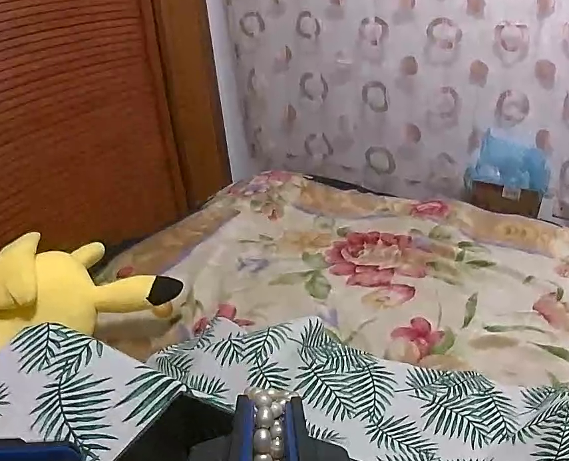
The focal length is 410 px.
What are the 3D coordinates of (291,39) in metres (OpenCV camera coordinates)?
(0.044, -0.986, 1.938)

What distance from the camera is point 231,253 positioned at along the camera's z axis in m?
1.05

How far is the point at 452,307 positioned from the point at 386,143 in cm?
128.8

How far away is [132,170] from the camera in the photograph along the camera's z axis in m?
1.17

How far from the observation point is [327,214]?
4.108ft

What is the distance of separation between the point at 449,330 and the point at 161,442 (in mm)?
667

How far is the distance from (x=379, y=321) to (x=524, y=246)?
0.54 meters

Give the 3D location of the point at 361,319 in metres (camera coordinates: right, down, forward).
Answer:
(0.153, 0.173, 0.790)

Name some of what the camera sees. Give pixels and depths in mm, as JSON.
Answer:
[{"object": "yellow Pikachu plush", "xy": [32, 300], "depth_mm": 585}, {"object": "pearls", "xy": [263, 444], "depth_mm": 110}]

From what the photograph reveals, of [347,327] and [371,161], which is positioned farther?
[371,161]

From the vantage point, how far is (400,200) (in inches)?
50.95

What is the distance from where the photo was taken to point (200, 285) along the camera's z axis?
0.91 m

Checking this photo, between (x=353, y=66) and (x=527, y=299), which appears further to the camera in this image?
(x=353, y=66)

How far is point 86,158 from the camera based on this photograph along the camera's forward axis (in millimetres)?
1022

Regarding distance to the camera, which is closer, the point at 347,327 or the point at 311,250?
the point at 347,327

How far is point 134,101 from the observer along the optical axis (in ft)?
3.74

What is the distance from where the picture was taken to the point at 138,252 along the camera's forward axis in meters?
1.01

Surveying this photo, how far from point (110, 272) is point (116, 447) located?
0.73 m
